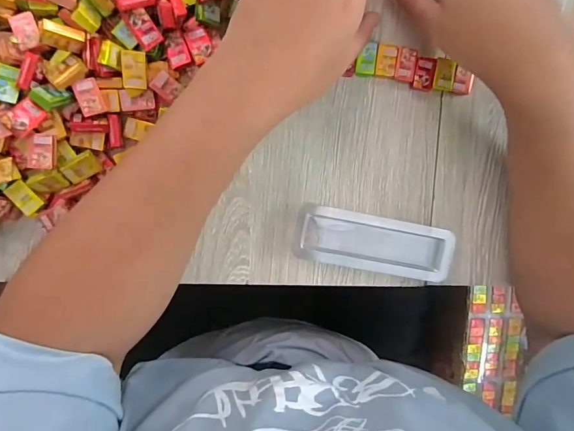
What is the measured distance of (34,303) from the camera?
269 mm

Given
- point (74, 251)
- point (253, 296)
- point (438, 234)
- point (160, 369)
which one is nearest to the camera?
point (74, 251)

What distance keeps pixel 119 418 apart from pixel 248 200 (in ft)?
0.625

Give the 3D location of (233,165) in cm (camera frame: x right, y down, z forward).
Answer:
(-3.8, -3.6, 27.0)

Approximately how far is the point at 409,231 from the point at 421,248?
2.1cm

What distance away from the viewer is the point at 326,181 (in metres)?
0.331

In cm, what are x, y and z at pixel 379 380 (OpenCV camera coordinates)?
(7.9, 13.9, 32.0)

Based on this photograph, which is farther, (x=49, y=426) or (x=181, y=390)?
(x=181, y=390)

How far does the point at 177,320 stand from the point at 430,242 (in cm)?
35.7

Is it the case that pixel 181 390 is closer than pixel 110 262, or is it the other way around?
pixel 110 262

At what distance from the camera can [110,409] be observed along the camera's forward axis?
0.913 feet

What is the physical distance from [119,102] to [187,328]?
340 millimetres

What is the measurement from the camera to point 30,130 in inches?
10.97

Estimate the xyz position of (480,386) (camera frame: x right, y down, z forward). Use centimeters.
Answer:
(37.3, 33.0, 72.8)

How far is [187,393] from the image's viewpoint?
0.341 metres

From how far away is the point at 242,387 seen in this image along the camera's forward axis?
32.5cm

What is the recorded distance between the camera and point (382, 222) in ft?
1.105

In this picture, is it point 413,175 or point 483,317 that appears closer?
point 413,175

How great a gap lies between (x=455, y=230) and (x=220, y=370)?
0.264m

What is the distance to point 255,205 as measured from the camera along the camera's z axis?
33.1cm

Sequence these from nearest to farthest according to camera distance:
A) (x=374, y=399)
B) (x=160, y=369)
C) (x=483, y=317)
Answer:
(x=374, y=399) → (x=160, y=369) → (x=483, y=317)

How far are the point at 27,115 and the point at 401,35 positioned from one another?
0.296 meters

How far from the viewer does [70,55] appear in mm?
284
